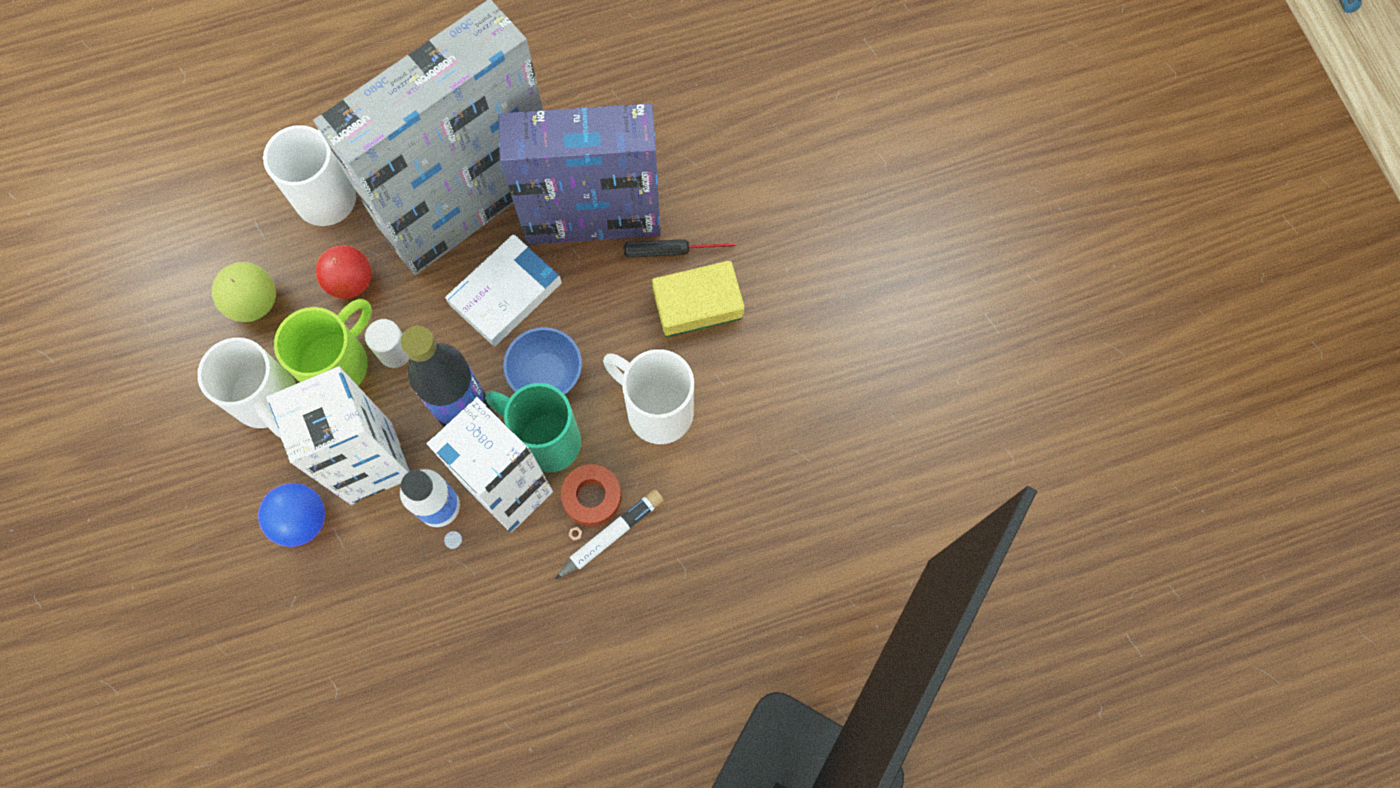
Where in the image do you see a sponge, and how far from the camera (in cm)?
(698, 299), 130.4 cm

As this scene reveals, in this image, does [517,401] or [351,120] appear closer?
[351,120]

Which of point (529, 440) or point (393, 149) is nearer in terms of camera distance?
point (393, 149)

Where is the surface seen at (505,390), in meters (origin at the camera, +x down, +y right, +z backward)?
(-0.004, -0.220, -1.310)

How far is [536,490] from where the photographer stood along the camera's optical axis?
121.8 centimetres

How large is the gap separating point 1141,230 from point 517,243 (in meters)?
0.74

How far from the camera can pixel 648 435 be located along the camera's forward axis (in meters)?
1.27

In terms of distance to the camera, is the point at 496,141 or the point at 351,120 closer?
the point at 351,120

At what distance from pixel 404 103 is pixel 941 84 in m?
0.67

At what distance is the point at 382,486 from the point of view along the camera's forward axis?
4.135 ft

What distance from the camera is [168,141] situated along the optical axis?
1396mm

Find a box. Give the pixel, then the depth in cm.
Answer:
(582,172), 120.1 cm

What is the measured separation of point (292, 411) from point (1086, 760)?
0.87m

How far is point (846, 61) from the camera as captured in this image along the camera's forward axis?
143.6 cm

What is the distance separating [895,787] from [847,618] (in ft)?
0.58

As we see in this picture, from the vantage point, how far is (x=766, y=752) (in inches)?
46.88

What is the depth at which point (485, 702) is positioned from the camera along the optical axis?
3.977 ft

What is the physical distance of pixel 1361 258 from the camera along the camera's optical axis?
1.37 metres

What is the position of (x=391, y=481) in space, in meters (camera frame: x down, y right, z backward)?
(0.095, -0.335, -1.258)
